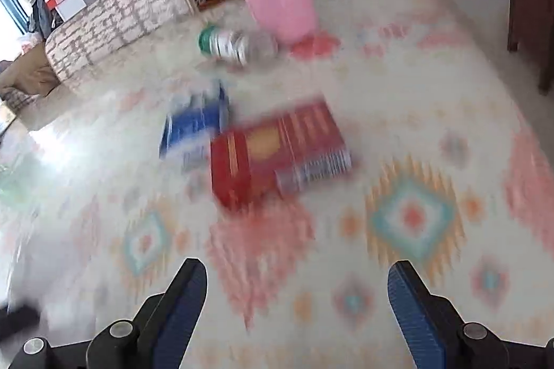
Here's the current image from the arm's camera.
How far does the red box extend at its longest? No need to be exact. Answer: about 8cm
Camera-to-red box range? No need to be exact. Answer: about 20cm
